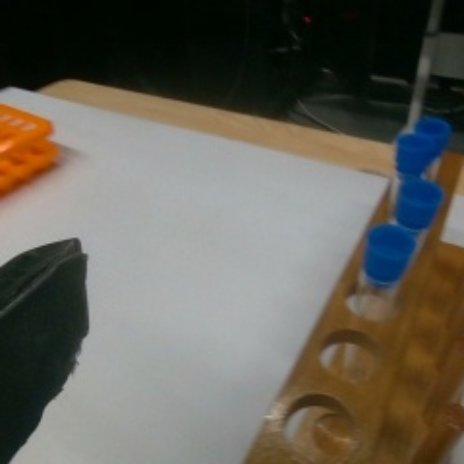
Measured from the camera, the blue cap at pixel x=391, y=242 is 14.6 centimetres away.
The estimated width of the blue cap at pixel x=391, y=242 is 1.4 centimetres.
